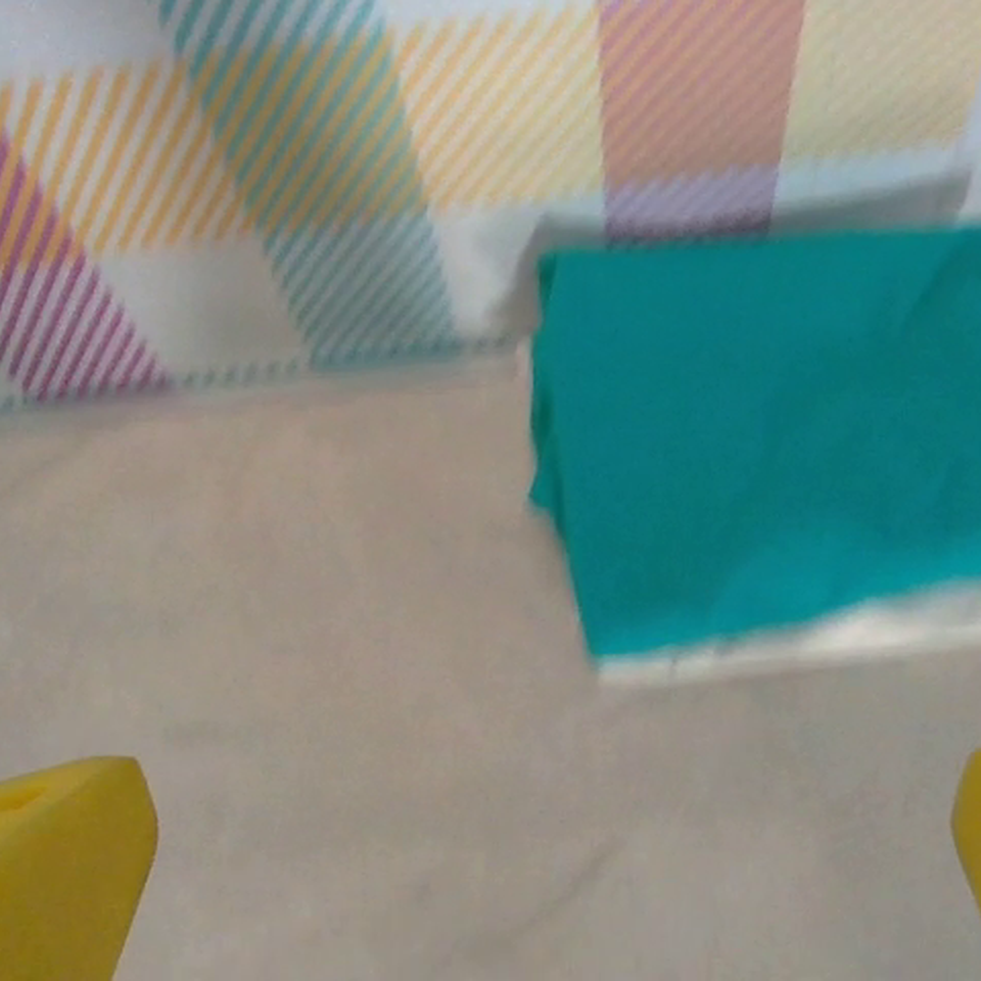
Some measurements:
Determine if the end effector, advanced 100 mm along its pointing direction, would still be short of the white t-shirt located at (979, 610). Return a boolean.
Answer: true
Relative to the gripper, how far over to the left or right is the white t-shirt located at (979, 610)? Reply in plain English.
Answer: Measured sideways from the fingers, the position of the white t-shirt located at (979, 610) is 175 mm right.
